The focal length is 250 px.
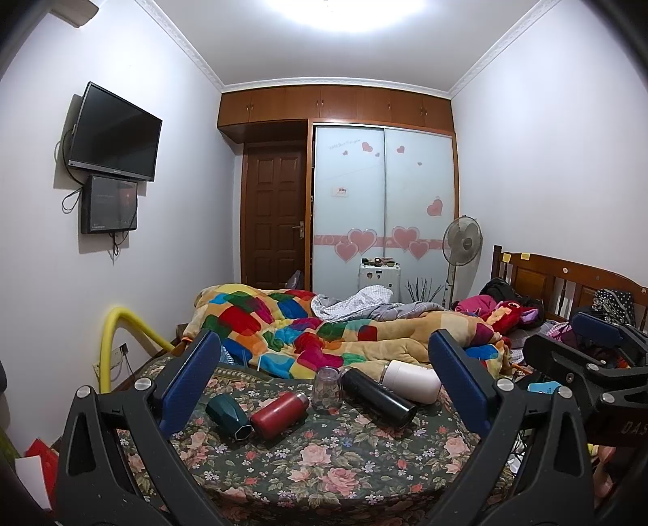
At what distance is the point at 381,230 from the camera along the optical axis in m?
2.394

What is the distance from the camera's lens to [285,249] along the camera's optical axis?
3064 millimetres

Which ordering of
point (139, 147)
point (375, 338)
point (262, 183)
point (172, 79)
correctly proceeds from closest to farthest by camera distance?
1. point (375, 338)
2. point (139, 147)
3. point (172, 79)
4. point (262, 183)

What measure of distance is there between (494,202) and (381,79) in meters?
1.692

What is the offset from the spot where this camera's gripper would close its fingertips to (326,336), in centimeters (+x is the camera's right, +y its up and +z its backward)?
(0.8, -28.8, -89.2)

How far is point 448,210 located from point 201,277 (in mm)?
2580

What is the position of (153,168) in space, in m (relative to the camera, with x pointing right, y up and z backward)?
(-1.121, 0.607, -1.268)

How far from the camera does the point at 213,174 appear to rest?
2353mm

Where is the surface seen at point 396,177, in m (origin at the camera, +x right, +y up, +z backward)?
(0.717, 0.834, -2.316)

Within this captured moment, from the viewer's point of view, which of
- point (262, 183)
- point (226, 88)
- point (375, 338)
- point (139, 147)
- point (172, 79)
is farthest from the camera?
point (262, 183)

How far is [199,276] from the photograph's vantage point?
2.180 metres

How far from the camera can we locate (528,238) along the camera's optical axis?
1243 millimetres

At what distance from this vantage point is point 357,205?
2378mm

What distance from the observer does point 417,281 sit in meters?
2.411

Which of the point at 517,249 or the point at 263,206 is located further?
the point at 263,206

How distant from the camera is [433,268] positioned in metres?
2.394

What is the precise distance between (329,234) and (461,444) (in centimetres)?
219.2

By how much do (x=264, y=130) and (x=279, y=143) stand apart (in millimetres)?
398

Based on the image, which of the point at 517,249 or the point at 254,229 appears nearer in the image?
the point at 517,249

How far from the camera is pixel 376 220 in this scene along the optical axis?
2.385 metres

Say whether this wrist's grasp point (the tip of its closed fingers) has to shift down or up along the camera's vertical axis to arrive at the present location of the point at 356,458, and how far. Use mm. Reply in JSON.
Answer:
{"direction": "down", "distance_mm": 326}

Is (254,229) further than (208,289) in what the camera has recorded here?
Yes

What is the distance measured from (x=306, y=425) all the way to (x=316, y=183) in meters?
2.227

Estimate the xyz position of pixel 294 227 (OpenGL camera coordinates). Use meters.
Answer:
(-0.368, 0.409, -3.019)

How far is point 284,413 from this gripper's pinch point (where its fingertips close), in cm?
40.0

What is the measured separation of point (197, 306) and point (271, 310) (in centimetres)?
39.6

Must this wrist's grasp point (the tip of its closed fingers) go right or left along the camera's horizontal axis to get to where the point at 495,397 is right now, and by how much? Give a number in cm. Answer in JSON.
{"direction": "right", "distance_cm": 5.8}
